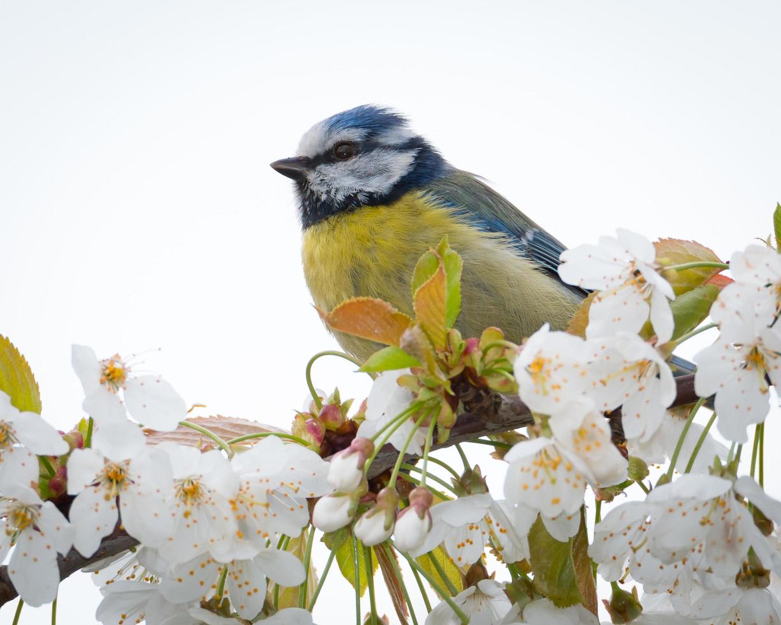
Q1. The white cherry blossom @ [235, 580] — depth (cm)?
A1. Maybe 23.6 cm.

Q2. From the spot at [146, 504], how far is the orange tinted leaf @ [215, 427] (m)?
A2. Just about 0.032 m.

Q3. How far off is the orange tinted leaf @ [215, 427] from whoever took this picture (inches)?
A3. It's roughly 10.0 in from the lens.

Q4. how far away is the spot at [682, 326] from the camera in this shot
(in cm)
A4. About 23.7 cm from the camera.

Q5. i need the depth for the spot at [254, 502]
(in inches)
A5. The camera is 9.1 in from the spot at [254, 502].

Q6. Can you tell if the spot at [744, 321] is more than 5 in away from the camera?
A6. Yes

